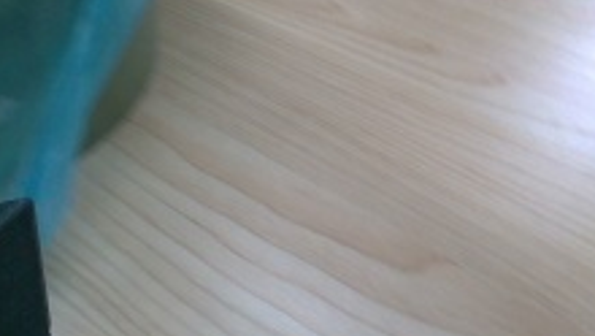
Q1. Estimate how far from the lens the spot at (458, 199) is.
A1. Around 0.218 meters.

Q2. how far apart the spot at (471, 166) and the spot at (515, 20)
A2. Around 0.098 meters.

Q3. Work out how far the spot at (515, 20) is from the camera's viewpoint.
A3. Around 0.285 meters.

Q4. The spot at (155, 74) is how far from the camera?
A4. Around 0.247 meters.

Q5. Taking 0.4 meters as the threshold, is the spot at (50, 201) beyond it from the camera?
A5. No.

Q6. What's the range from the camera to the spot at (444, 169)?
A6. Around 0.226 meters.

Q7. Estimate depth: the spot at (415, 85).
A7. Around 0.253 meters.

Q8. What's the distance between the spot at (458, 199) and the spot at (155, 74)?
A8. Around 0.133 meters.

